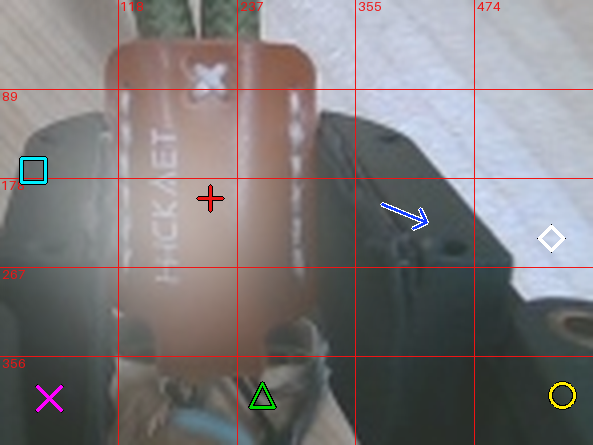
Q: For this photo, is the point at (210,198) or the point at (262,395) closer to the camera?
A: the point at (210,198)
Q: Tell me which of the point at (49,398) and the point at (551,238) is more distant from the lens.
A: the point at (551,238)
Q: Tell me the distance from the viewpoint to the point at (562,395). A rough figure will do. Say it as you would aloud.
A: seven centimetres
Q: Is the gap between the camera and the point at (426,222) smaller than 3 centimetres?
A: no
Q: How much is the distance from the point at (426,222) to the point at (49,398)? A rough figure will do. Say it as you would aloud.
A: four centimetres
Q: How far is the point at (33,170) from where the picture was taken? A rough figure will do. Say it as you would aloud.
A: nine centimetres
